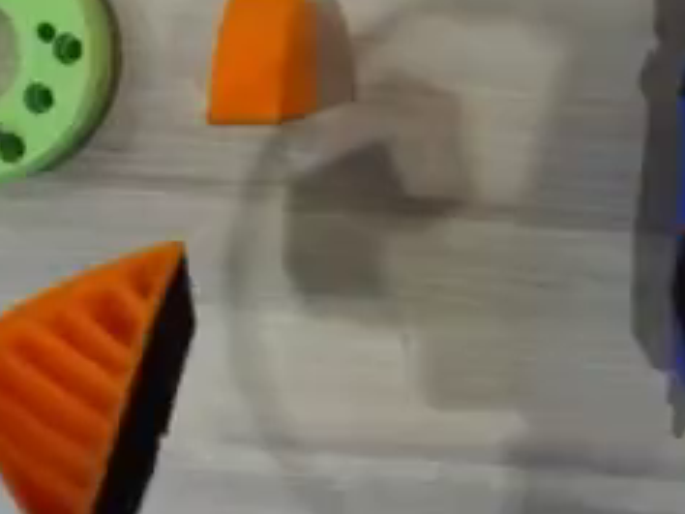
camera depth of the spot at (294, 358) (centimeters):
38.3
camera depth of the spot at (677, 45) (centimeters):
35.4
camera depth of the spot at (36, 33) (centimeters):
35.2
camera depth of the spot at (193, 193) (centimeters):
37.6
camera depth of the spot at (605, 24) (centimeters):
35.5
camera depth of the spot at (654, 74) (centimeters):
35.6
